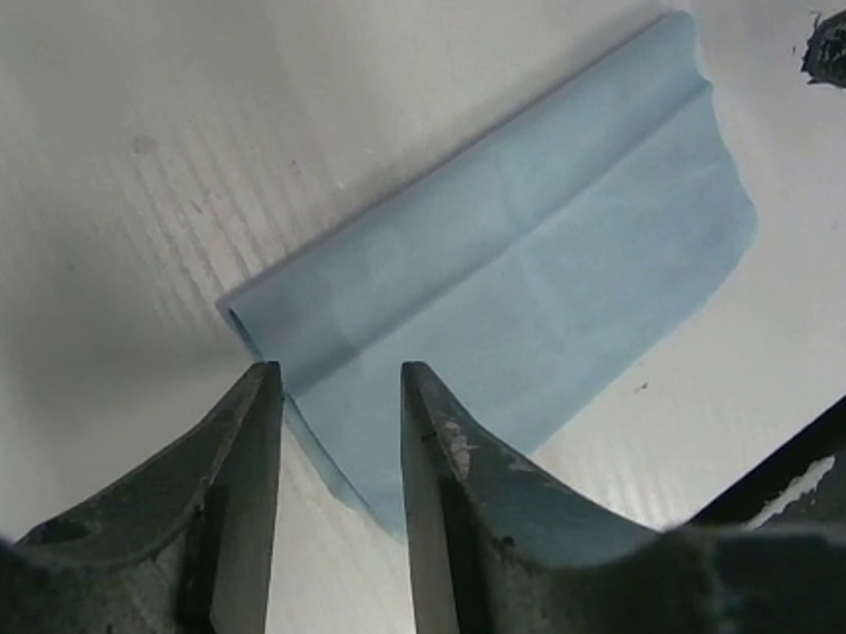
In this wrist-cam shot, is the light blue cloth @ [523, 271] on the left or the right side of the fingers?
A. left
B. right
-> B.
Quick check: fingertips to the light blue cloth @ [523, 271], along the approach axis, how far?
A. 0.038 m
B. 0.025 m
-> A.
